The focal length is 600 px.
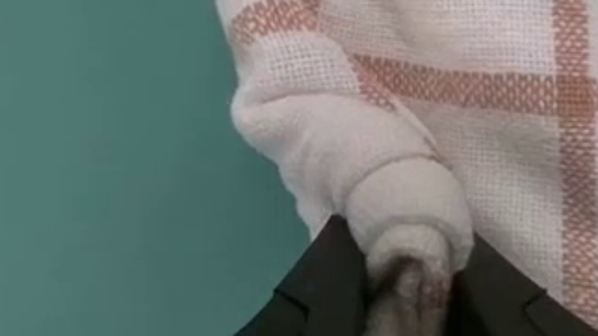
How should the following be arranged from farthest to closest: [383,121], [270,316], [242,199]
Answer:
1. [242,199]
2. [383,121]
3. [270,316]

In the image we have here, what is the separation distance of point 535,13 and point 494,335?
7.1 cm

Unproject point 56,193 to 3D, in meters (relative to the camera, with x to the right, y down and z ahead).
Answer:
(-0.072, 0.008, 0.182)

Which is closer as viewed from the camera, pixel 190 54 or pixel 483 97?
pixel 483 97

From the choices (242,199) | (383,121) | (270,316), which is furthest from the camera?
(242,199)

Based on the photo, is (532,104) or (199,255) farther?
(199,255)

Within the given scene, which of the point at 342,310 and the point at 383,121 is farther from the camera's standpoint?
the point at 383,121

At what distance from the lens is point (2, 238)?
18.7 cm

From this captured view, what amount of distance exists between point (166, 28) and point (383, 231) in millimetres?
114

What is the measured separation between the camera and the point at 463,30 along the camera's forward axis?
0.114 m

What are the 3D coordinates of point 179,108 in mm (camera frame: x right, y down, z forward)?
(-34, -17, 173)

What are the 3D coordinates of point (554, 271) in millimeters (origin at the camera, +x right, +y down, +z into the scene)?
(49, 20, 113)

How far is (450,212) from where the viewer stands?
8.5 cm

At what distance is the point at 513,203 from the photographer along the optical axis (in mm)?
115

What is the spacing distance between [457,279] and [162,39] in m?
0.123

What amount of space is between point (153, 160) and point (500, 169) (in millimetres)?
100

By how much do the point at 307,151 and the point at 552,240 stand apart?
0.168 feet

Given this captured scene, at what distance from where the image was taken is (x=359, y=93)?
0.358 feet

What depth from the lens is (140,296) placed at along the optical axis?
17.7 cm

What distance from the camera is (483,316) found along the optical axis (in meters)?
0.069

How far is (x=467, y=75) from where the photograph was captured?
0.377 ft

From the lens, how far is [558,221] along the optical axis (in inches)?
4.49

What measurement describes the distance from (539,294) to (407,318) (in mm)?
19
